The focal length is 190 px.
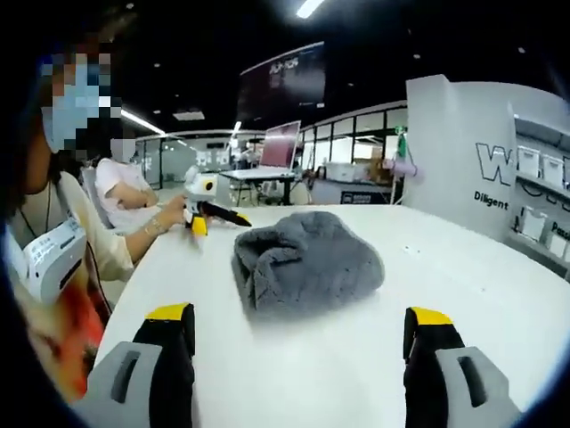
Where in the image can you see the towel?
(307, 261)

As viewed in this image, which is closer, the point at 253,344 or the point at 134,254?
the point at 253,344

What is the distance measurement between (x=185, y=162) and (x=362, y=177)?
5.027m

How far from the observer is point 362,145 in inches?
159.22

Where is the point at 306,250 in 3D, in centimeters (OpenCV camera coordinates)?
(1.5, 3.7, 25.2)

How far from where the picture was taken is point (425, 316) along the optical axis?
7.6cm

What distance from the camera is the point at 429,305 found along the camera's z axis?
0.678ft

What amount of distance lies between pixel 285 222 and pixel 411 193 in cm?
273.8

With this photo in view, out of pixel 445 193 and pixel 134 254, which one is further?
pixel 445 193

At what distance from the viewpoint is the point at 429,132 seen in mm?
1926

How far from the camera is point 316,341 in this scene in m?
0.168

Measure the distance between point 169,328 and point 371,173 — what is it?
2.927 meters

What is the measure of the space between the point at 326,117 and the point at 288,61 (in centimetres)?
496.1

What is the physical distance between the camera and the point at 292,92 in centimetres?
69.1

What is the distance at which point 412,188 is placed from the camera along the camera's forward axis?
7.691ft

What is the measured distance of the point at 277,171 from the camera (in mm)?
802

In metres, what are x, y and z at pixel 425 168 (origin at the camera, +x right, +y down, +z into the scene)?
(1.826, -0.753, 2.128)

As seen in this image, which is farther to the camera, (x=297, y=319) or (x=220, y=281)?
(x=220, y=281)
